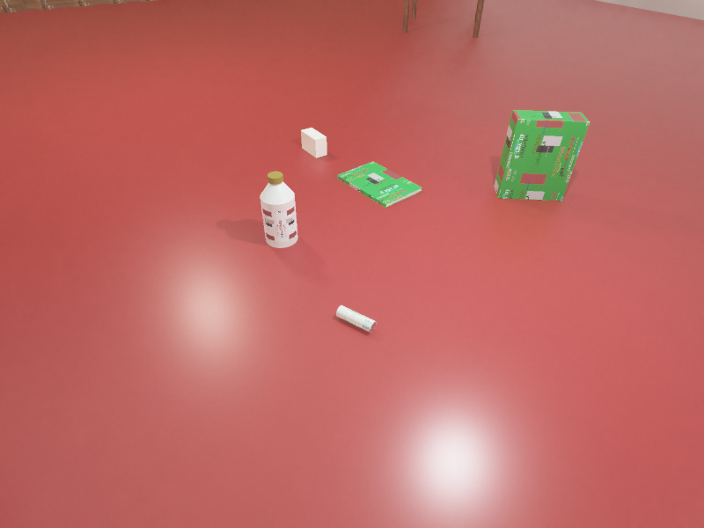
The estimated depth of the bottle located at (x=279, y=212) from the camera is 0.897 m.
Looking through the camera, the battery located at (x=355, y=319) is about 0.771 m away.
The distance from the camera to the book located at (x=379, y=184) is 1.149 m.
The direct distance between the book located at (x=379, y=184) and the spot at (x=34, y=204) works out to 0.835 m.
The block located at (x=313, y=143) appears at a camera distance of 1.257 m.
The segment joining the battery located at (x=355, y=319) and the bottle located at (x=279, y=212) has a length of 0.279 m.
The depth of the spot at (x=201, y=186) is 1.150 m.
The spot at (x=34, y=204) appears at a camera distance of 1.073 m.
